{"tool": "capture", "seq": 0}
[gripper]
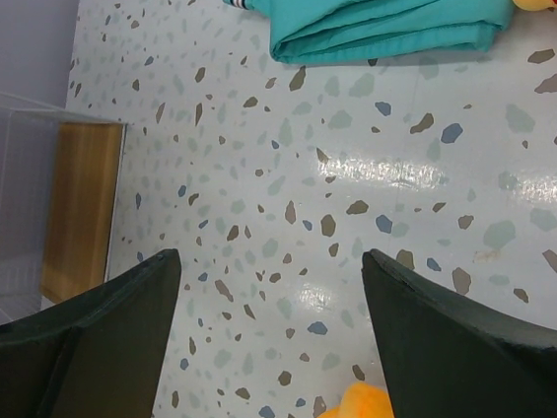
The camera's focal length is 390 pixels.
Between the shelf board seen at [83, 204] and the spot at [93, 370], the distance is 550 millimeters.
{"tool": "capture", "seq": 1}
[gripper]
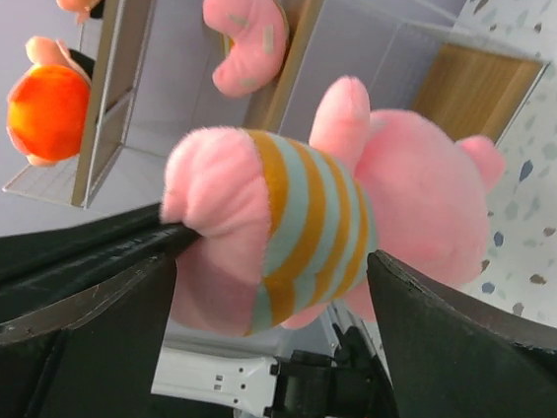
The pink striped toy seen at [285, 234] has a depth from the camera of 146 millimeters.
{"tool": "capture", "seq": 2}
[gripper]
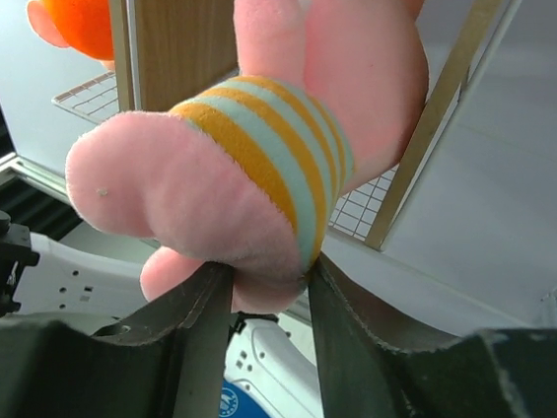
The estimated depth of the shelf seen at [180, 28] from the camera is 246 millimeters.
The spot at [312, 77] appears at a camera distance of 142 millimeters.
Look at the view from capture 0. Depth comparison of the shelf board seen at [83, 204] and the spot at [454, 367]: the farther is the shelf board seen at [83, 204].
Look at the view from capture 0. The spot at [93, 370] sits 79 millimeters from the camera.
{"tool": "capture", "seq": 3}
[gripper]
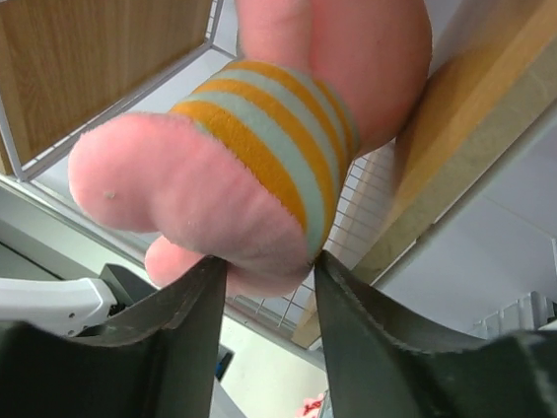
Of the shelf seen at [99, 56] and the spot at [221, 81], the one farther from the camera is the shelf seen at [99, 56].
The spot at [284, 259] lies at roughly 127 millimeters from the camera.
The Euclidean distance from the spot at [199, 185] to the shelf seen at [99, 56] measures 140 millimeters.
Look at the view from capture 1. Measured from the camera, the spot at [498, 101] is 427 millimeters away.
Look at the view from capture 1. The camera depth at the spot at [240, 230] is 144 millimeters.
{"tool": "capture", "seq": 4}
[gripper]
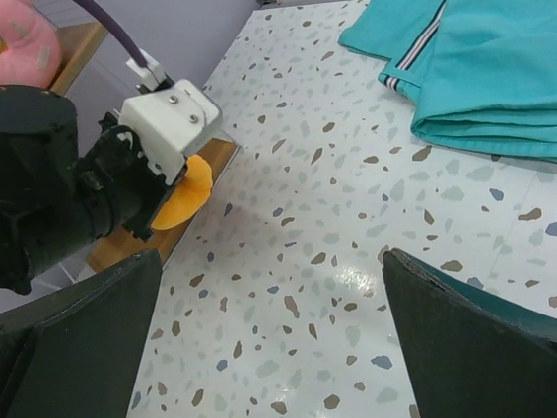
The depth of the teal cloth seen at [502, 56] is 375 millimeters.
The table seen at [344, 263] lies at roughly 419 millimeters from the camera.
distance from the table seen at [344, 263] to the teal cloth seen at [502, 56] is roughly 257 millimeters
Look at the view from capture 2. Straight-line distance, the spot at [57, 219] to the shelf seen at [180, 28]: 2598 millimeters.
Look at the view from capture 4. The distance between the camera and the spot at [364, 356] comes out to 364 millimeters.
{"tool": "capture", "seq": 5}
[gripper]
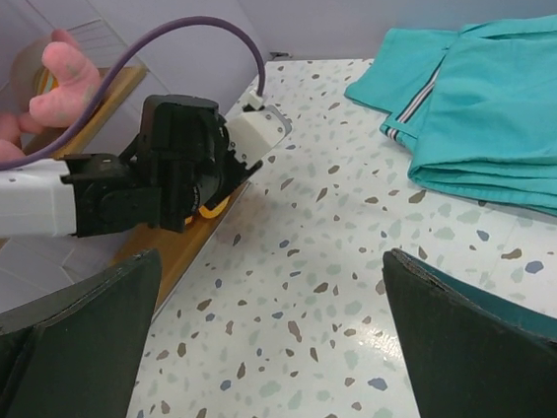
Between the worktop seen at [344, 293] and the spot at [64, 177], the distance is 316 millimeters.
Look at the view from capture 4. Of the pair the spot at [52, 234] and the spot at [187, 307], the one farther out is the spot at [187, 307].
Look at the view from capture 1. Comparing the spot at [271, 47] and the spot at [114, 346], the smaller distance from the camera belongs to the spot at [114, 346].
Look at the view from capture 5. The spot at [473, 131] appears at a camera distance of 443 millimeters.
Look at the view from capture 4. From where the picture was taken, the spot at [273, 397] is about 391 millimeters away.
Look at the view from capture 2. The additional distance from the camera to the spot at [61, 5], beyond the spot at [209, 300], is 119 millimeters.
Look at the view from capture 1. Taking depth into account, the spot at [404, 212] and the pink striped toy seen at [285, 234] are 76 millimeters apart.
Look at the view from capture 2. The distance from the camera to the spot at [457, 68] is 148 millimeters.
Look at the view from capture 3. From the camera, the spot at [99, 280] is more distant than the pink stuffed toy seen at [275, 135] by 280 millimeters.
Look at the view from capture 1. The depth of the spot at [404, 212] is 193 millimeters.
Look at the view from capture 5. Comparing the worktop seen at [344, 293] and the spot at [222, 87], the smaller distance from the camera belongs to the worktop seen at [344, 293].
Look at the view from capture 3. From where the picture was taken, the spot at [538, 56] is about 74 millimeters away.
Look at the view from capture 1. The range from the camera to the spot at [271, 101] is 388 millimeters.
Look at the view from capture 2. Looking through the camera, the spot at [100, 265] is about 380 millimeters away.
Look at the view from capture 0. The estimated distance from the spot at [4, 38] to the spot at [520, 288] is 747 millimeters.
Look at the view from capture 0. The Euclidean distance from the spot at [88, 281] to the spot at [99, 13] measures 412 millimeters.
